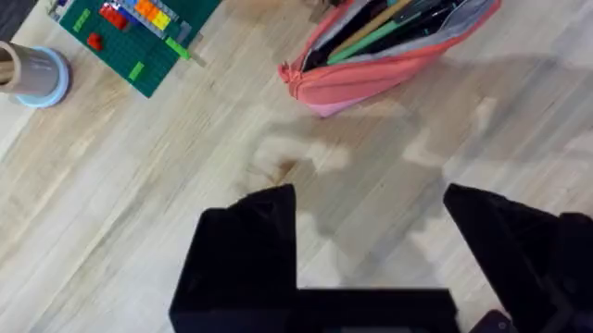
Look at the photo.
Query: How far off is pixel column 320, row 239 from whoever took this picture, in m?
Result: It's roughly 0.417 meters from the lens.
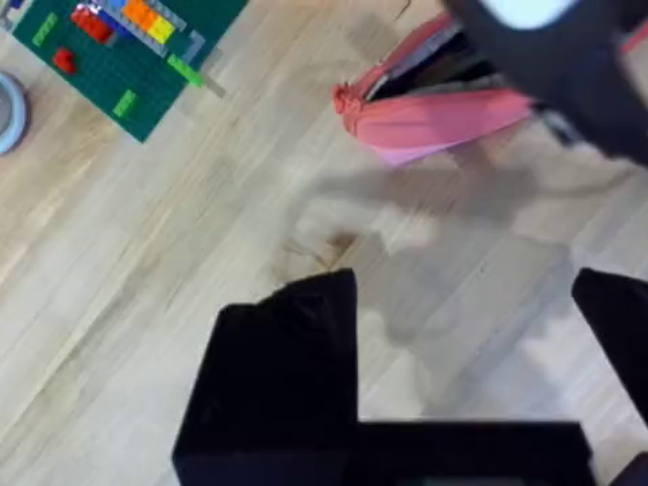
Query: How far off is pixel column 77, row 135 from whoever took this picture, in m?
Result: It's roughly 0.458 meters from the lens.
